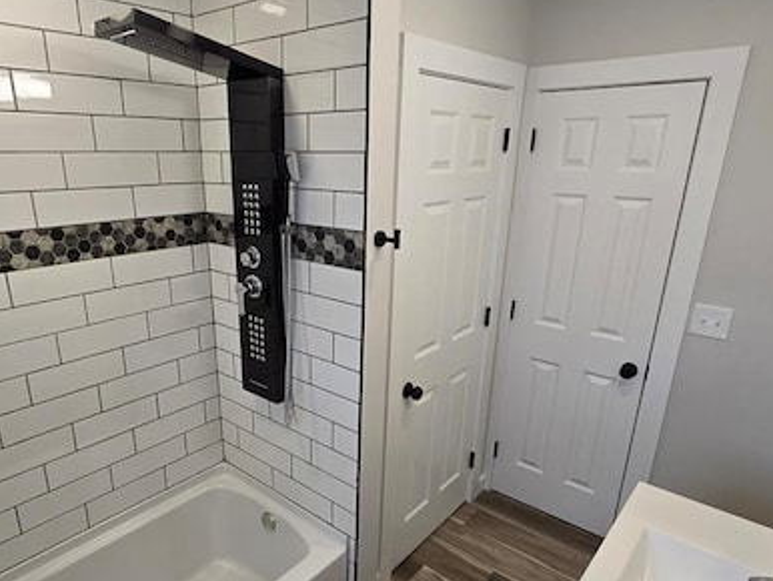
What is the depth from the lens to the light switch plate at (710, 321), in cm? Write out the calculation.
Opposite edges: (690, 317), (731, 325)
Physical size across the view ≈ 14.7 cm
Size in pixels = √((731 − 690)² + (325 − 317)²) = 42 px
Focal length ≈ 510 px
Distance from the camera = focal length × physical size / size in pixels = 510 × 14.7 / 42 = 178.5 cm
